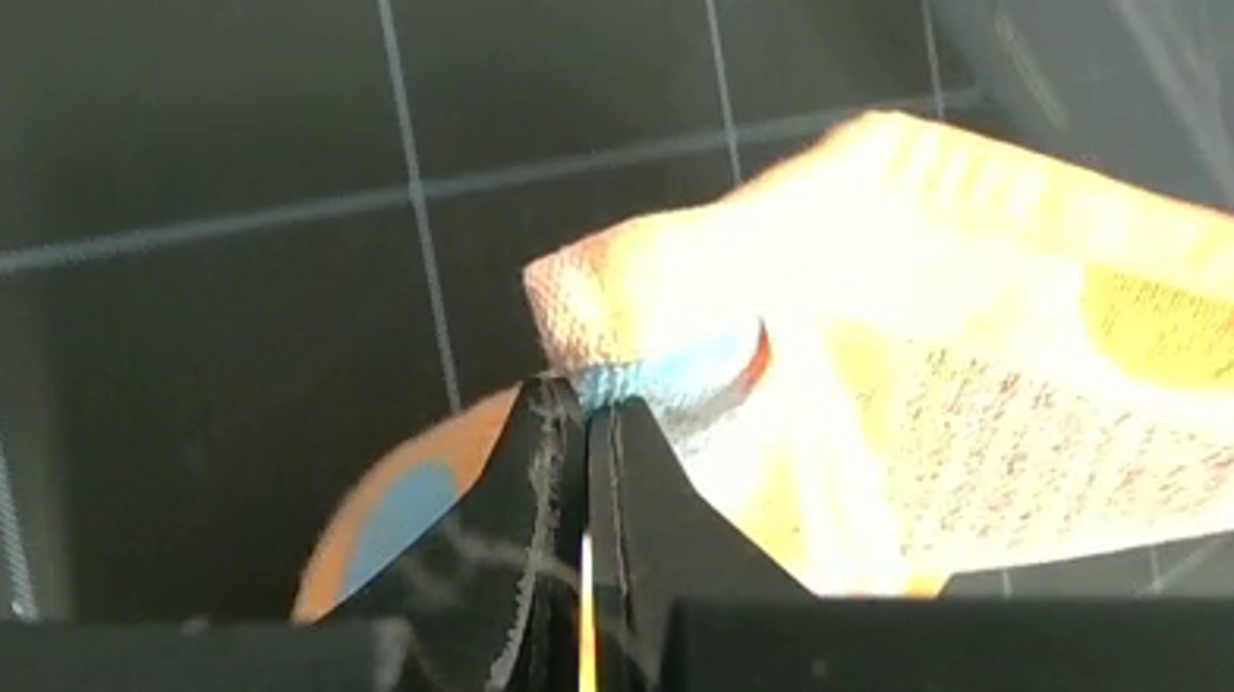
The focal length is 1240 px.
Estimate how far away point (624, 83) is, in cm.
34.4
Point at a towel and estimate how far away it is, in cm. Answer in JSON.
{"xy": [1056, 325], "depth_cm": 20.2}
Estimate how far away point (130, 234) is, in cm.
25.8
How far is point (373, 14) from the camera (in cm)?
29.6
